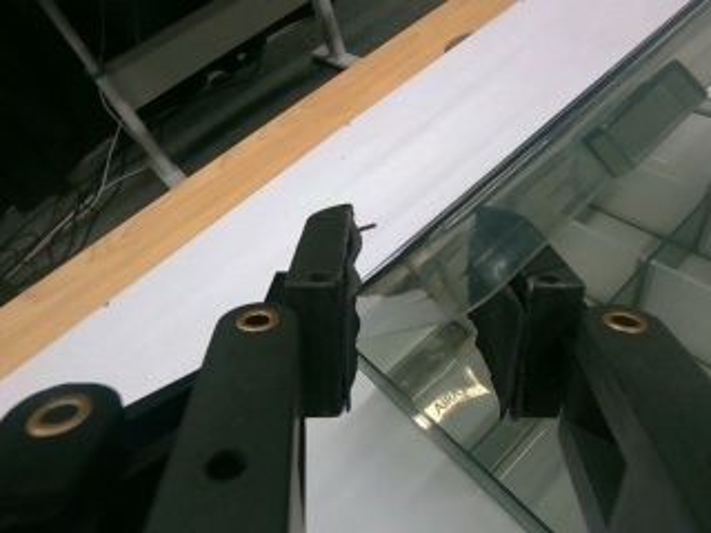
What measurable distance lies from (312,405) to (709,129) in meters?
0.234

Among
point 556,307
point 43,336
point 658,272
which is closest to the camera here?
point 556,307

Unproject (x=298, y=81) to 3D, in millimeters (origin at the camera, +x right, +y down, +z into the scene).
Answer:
(-215, -718, 1877)

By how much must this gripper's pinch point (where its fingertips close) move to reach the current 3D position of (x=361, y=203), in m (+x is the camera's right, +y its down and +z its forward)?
(-0.007, -0.034, 0.189)

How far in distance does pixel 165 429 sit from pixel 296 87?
75.56 inches

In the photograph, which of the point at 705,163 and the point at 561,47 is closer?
the point at 705,163

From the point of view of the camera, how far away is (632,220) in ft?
0.747

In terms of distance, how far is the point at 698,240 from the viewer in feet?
0.662

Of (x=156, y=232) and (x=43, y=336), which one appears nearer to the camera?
(x=43, y=336)

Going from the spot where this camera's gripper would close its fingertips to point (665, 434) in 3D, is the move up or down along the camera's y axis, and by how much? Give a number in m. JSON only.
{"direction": "down", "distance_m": 0.023}

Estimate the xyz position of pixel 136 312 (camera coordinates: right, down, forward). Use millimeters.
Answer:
(-128, 27, 291)

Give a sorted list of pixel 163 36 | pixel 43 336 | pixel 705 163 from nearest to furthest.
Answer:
pixel 705 163, pixel 43 336, pixel 163 36

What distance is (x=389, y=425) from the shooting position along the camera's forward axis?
202mm

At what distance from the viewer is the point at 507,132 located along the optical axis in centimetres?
30.0

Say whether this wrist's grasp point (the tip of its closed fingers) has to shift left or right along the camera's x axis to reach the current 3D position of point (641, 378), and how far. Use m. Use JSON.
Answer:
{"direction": "right", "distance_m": 0.026}

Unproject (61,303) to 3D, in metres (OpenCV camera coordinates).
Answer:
(-0.206, 0.026, 0.349)

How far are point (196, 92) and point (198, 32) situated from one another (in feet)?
1.698

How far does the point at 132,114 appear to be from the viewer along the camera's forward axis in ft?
4.800

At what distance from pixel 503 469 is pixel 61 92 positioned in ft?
6.532

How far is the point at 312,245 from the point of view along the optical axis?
3.68 inches

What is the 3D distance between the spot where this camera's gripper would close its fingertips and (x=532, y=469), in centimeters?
11.7

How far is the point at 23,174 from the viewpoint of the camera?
1.717m

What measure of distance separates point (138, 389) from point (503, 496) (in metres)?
0.192

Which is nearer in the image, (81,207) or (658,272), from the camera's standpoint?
(658,272)

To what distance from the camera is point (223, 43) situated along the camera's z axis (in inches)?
63.34

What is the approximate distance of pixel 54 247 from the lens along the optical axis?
1.596 m

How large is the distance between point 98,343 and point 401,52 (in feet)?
1.141
